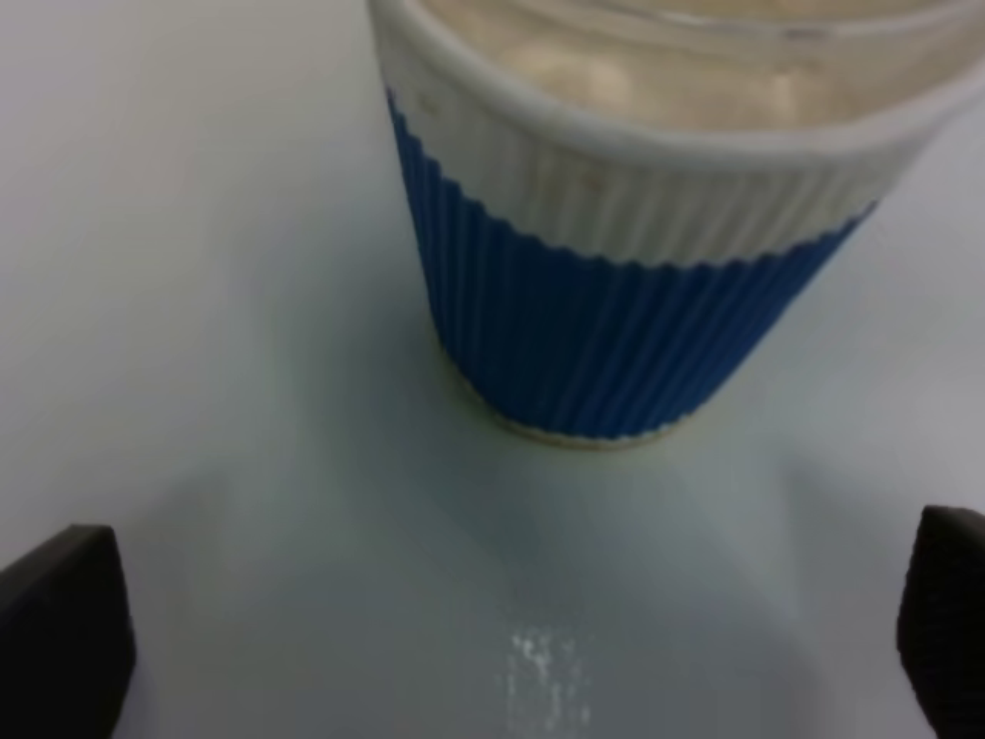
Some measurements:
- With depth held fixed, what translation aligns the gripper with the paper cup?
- Right: 0.011 metres, up: 0.043 metres
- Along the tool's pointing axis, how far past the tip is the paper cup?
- About 0.006 metres
